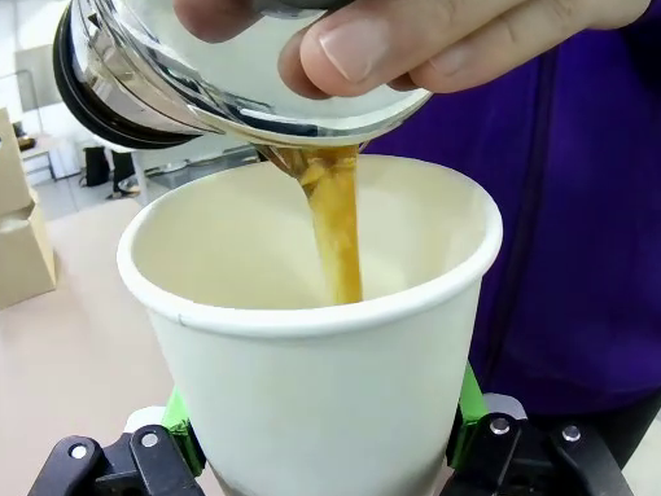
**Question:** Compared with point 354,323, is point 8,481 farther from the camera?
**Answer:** yes

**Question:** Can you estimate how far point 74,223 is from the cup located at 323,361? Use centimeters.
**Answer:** 78.5 cm

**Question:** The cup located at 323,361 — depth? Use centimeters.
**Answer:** 7.1 cm

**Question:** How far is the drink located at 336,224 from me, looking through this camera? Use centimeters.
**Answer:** 11.1 cm

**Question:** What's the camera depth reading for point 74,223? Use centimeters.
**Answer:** 72.3 cm

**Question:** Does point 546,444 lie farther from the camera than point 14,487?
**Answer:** no

